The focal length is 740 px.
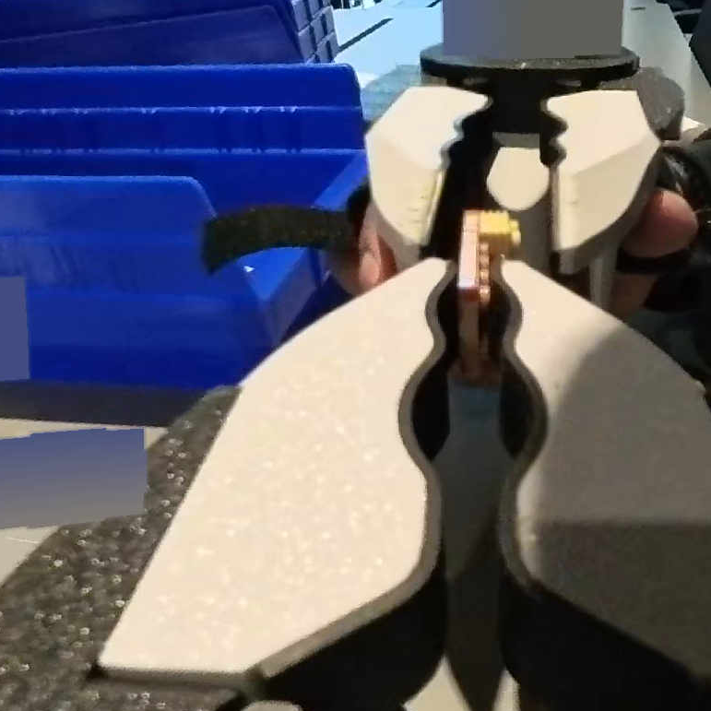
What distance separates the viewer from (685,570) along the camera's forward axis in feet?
0.223

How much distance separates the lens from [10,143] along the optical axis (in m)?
0.533

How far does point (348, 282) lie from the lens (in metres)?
0.222

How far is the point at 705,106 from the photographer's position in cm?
79.8

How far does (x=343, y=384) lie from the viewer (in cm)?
9.8

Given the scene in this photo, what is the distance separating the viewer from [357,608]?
7.0 cm

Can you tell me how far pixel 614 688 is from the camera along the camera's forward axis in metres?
0.064

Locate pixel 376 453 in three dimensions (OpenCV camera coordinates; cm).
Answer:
(0.3, 1.1, 8.6)

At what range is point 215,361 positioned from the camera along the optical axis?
337 millimetres

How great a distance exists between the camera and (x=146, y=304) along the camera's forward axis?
0.325 metres
